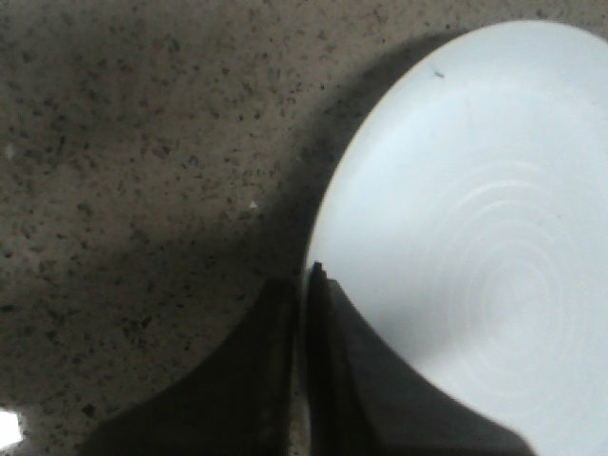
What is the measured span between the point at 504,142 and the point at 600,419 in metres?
0.117

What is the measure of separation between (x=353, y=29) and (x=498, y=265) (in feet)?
0.322

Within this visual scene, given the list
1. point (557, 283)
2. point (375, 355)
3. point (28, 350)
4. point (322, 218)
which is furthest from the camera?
point (557, 283)

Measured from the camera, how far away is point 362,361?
0.267 feet

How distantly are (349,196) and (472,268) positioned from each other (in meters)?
0.056

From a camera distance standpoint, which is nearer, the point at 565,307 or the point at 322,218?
the point at 322,218

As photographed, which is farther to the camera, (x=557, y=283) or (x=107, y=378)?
(x=557, y=283)

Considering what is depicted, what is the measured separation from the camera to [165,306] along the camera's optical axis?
0.131 m

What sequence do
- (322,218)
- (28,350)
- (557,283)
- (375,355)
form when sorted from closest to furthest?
(375,355), (28,350), (322,218), (557,283)

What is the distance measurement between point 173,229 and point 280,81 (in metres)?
0.057

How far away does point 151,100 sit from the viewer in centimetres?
13.3

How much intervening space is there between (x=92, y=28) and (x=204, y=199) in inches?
2.19

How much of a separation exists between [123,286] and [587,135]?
7.07 inches

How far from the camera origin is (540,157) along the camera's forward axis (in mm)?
179

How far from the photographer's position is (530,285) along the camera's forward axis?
177 mm

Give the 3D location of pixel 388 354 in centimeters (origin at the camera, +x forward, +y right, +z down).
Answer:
(8.5, 1.5, 2.7)

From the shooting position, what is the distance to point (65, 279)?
4.83 inches

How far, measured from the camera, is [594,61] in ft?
0.590

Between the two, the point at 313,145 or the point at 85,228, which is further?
the point at 313,145

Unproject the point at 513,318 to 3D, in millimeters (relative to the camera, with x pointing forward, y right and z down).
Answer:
(173, 77, 41)

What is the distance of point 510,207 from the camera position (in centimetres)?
17.3

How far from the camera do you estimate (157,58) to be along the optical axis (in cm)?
13.5

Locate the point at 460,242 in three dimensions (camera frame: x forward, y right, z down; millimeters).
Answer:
(165, 55, 13)
